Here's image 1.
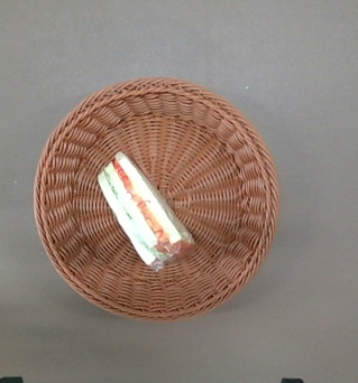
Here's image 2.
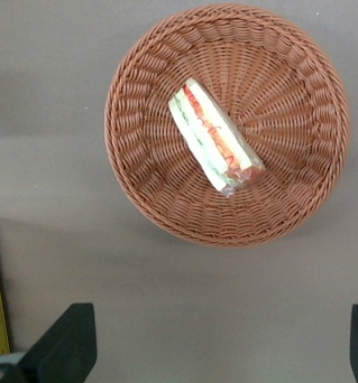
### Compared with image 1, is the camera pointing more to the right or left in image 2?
Left

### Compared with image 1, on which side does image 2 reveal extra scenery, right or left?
Left

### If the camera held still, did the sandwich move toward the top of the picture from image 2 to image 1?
No

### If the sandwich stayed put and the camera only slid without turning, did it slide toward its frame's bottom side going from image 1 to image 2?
Yes

